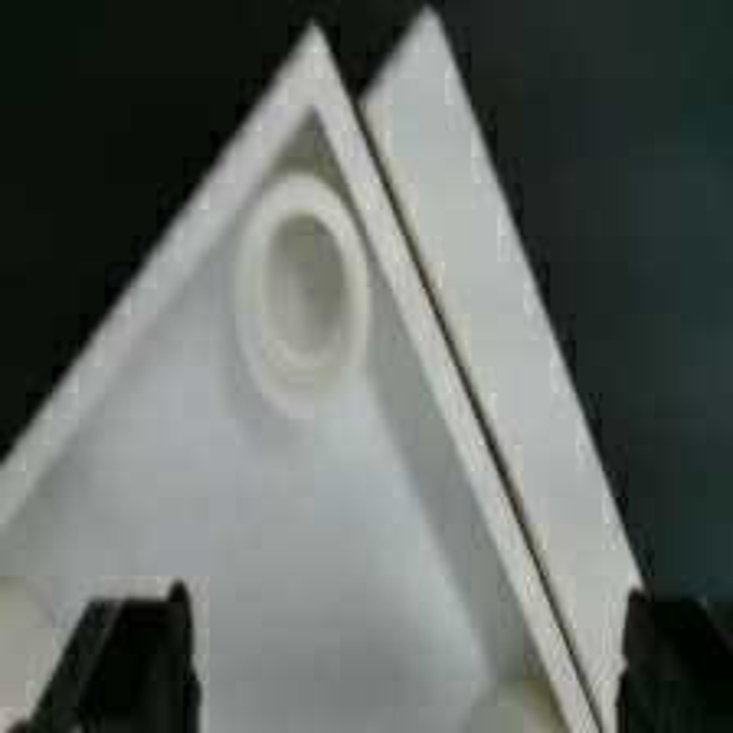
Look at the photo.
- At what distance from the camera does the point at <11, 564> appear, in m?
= 0.155
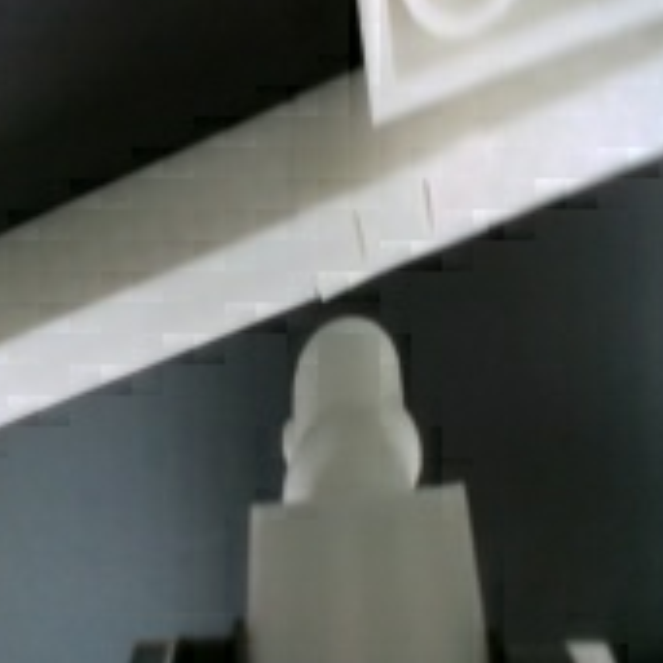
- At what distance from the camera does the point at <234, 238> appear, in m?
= 0.175
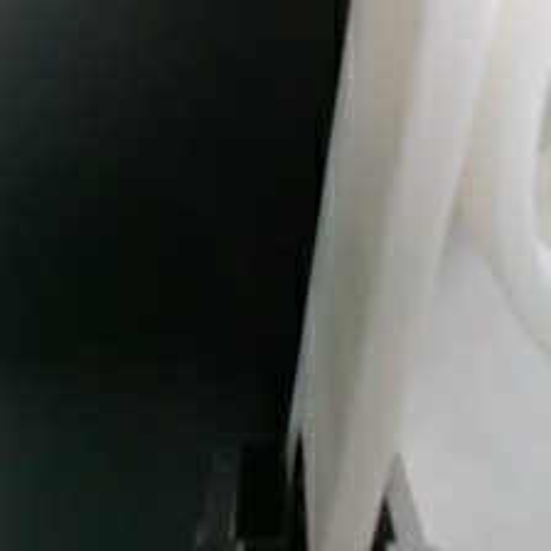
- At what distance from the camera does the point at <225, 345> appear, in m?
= 0.091
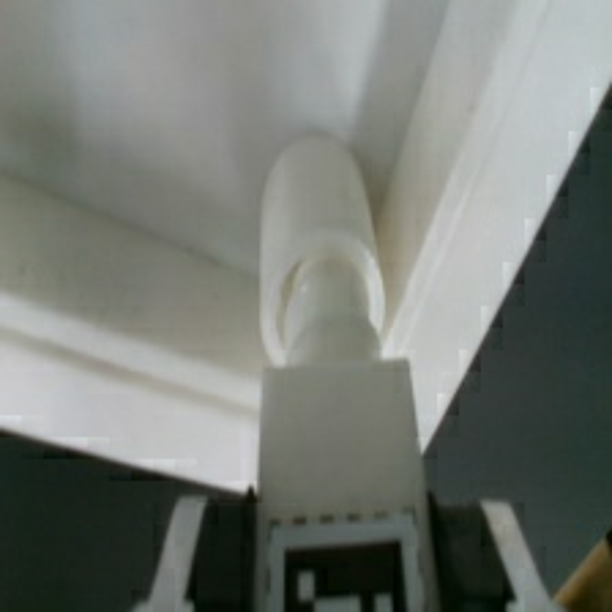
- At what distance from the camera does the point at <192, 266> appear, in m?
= 0.131
